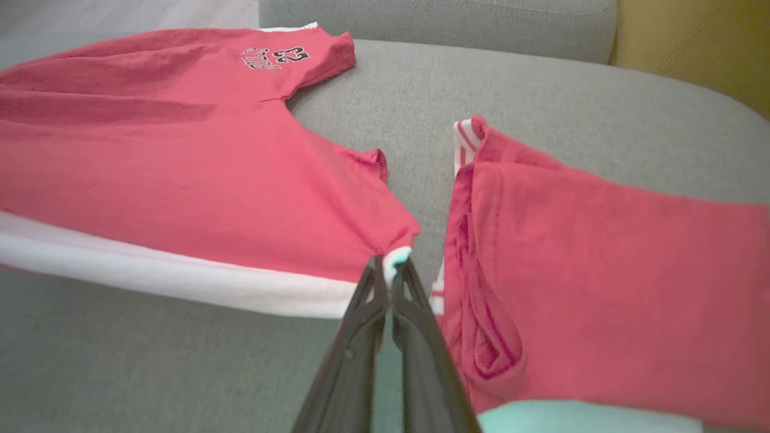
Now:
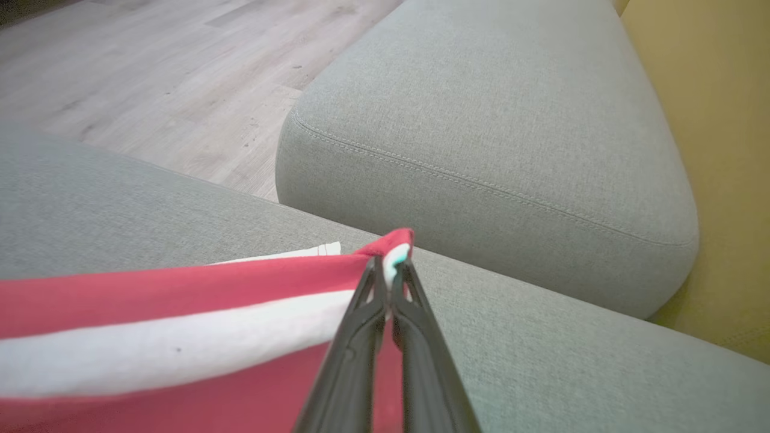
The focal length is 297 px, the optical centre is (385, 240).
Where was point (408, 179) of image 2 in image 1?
[364, 10]
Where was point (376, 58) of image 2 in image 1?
out of view
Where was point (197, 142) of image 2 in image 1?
hidden
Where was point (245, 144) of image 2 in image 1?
hidden
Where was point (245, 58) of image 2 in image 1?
out of view
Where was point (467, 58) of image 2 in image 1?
out of view
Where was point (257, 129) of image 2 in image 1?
hidden
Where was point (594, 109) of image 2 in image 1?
out of view
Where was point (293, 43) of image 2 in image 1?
out of view
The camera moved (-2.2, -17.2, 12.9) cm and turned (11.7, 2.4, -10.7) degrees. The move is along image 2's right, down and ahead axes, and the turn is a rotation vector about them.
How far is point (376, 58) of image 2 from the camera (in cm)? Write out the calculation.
In image 1: out of view, so can't triangulate
Depth ≈ 43.7 cm
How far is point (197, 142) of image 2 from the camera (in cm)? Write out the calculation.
In image 1: hidden, so can't triangulate
Depth ≈ 82.6 cm
